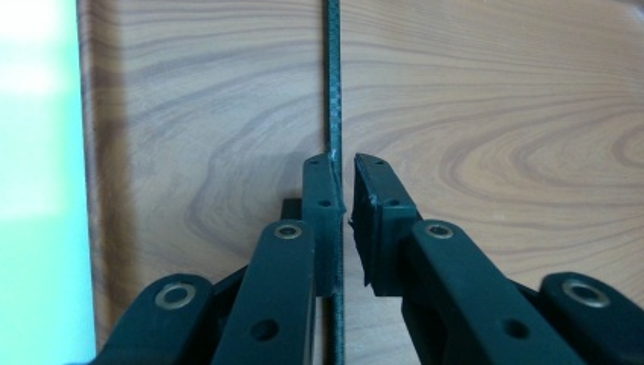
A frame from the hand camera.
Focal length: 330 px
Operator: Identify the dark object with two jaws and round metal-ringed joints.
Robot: It is a robot gripper.
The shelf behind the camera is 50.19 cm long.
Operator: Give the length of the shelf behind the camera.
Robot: 50.19 cm
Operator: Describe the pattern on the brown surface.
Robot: It has a wood-grain pattern with wavy, curving lines.
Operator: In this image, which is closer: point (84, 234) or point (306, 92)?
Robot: point (84, 234)
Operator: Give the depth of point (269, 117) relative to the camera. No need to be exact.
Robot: ~12 cm
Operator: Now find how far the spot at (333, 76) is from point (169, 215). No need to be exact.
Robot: ~8 cm
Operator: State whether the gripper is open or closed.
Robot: The gripper is slightly open, with a narrow gap between its jaws.
